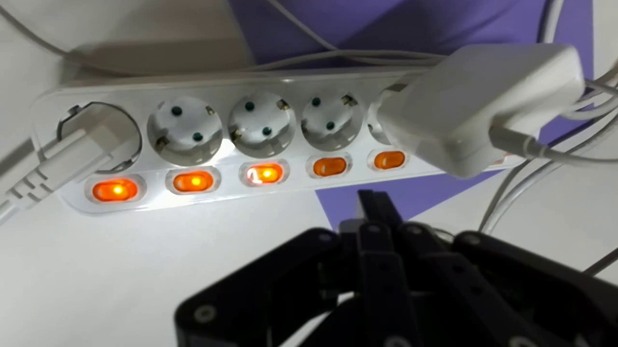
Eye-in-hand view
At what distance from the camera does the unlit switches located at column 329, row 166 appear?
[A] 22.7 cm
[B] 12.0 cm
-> [A]
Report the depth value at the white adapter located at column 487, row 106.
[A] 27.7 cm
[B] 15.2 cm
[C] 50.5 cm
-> [B]
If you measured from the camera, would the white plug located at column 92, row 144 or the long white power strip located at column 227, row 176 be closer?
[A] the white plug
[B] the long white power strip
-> [A]
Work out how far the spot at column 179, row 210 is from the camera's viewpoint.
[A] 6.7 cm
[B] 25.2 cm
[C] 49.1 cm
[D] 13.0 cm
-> [B]
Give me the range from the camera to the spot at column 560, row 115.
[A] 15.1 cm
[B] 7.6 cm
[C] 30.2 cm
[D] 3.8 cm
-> [C]
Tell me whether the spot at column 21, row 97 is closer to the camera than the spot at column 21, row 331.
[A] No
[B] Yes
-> [B]
